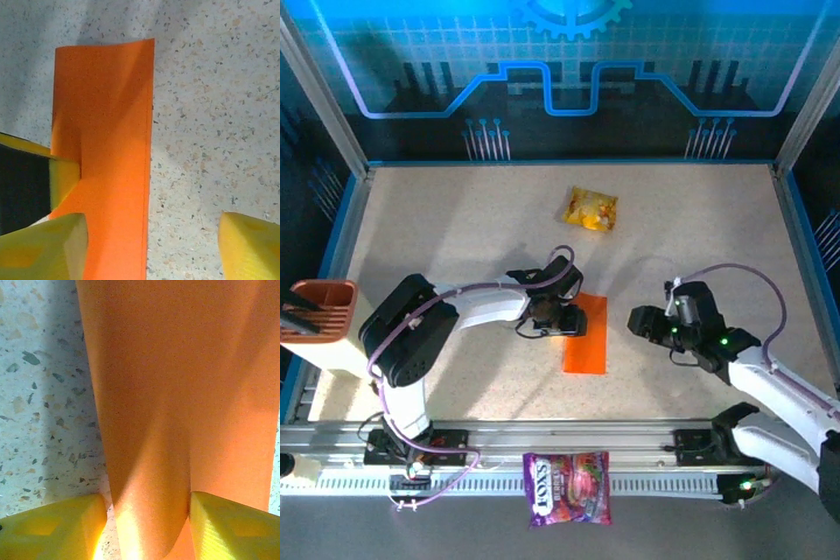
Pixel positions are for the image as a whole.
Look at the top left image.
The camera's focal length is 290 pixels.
How far are you from the paper at column 107, row 111? Measure from the fingertips. Answer in millimeters.
134
